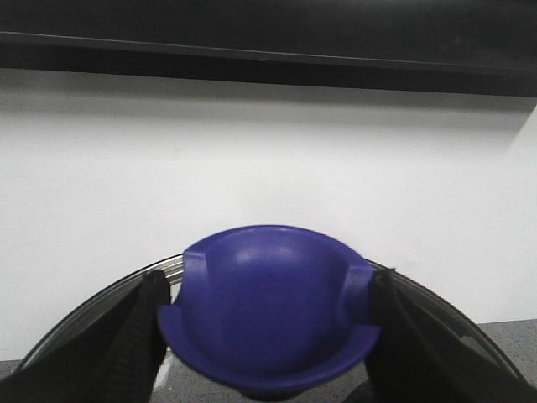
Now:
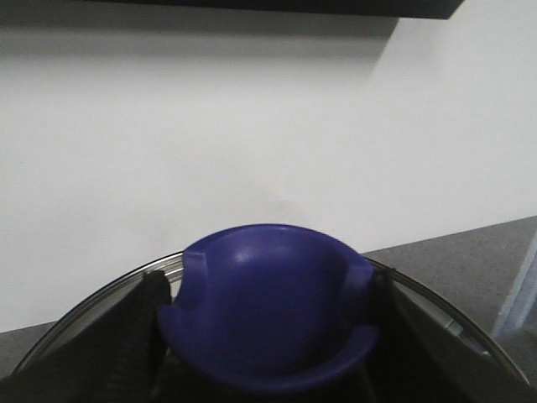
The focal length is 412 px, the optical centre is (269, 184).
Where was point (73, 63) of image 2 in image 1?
[248, 130]
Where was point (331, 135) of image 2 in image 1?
[462, 202]
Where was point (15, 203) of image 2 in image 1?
[184, 241]
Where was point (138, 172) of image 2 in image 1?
[281, 223]
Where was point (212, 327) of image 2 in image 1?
on the gripper
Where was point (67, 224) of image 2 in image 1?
hidden
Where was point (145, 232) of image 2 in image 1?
hidden
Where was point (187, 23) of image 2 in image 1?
[342, 99]
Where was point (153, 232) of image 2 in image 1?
hidden
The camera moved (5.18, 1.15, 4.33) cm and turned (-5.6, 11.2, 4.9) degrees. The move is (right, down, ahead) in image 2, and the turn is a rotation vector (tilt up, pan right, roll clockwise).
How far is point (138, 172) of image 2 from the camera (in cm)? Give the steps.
Match in image 1: (281, 223)
Lens distortion: small
Corrected for the turn = (281, 223) rotated by (5.6, -11.2, -4.9) degrees = (202, 185)
Shift in x = 202 - 138 = 64 px
Pixels from centre = 202 - 269 = -67 px
Depth = (focal length · move right - pixels from centre · move ahead) / shift = (412 · 5.18 - (-67) · 4.33) / 64 = (2134.16 - (-290.11)) / 64 = 2424.27 / 64 = 37.9 cm
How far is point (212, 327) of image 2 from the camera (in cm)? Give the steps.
Match in image 1: it moves with the camera, so can't triangulate
Estimated depth ≈ 11.1 cm
